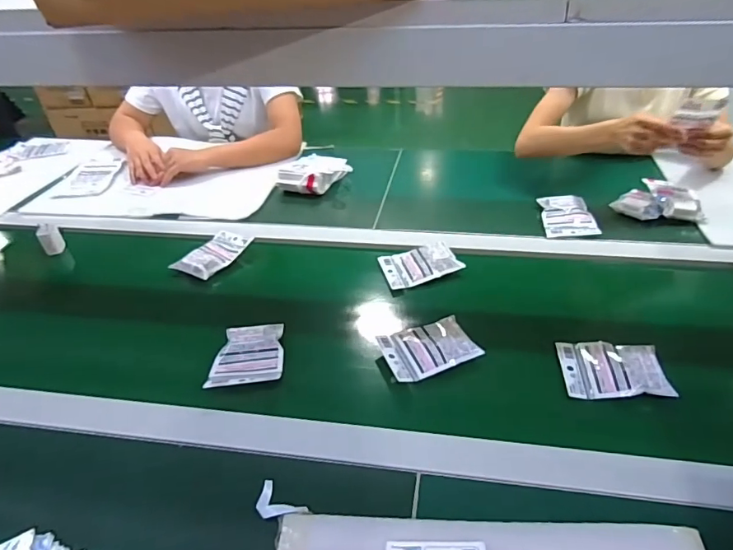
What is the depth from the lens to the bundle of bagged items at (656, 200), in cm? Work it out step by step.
Edge pixels: (608, 205), (701, 207)
True size parallel to the image plane: about 18.6 cm
Size in the image = sqrt((701 - 608)^2 + (207 - 205)^2) = 93 px
Focal length: about 490 px
Depth = focal length * true size / size in the image = 490 * 18.6 / 93 = 98.0 cm
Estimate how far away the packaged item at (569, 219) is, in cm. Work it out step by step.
Edge pixels: (536, 199), (601, 233)
True size parallel to the image plane: about 14.4 cm
Size in the image = sqrt((601 - 536)^2 + (233 - 199)^2) = 73 px
Depth = focal length * true size / size in the image = 490 * 14.4 / 73 = 96.7 cm
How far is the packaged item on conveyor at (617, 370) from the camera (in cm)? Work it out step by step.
Edge pixels: (555, 344), (678, 396)
True size parallel to the image plane: about 18.2 cm
Size in the image = sqrt((678 - 555)^2 + (396 - 344)^2) = 134 px
Depth = focal length * true size / size in the image = 490 * 18.2 / 134 = 66.6 cm
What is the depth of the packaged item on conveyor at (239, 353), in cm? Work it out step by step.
Edge pixels: (213, 361), (284, 361)
True size parallel to the image plane: about 10.3 cm
Size in the image = 284 - 213 = 71 px
Depth = focal length * true size / size in the image = 490 * 10.3 / 71 = 71.1 cm
